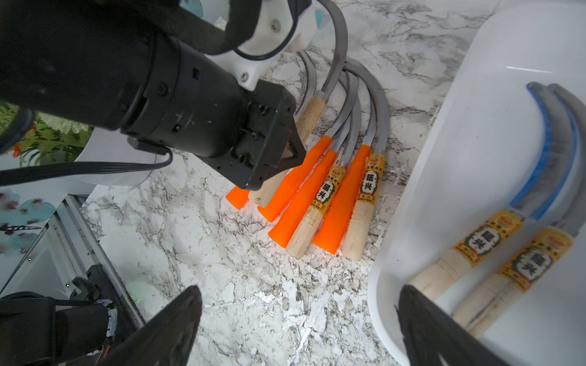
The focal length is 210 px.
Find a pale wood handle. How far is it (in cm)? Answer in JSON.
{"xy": [312, 219], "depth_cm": 26.3}
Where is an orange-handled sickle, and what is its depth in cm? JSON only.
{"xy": [281, 233], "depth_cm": 27.6}
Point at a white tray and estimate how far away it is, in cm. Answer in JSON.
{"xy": [479, 155], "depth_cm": 24.5}
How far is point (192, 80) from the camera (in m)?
0.101
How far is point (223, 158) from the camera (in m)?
0.140
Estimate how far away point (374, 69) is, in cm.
32.5
